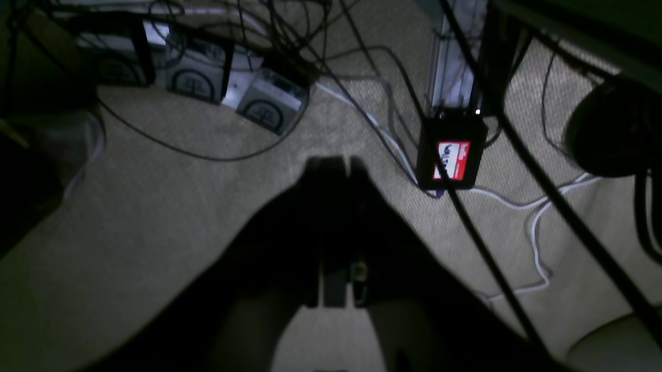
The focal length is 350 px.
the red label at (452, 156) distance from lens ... 57.1 centimeters
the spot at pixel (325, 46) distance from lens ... 56.3 centimeters
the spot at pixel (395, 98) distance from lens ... 60.5 centimeters
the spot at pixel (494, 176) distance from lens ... 72.4 centimeters
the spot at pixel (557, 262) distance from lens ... 85.6 centimeters
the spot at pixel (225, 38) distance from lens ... 55.5 centimeters
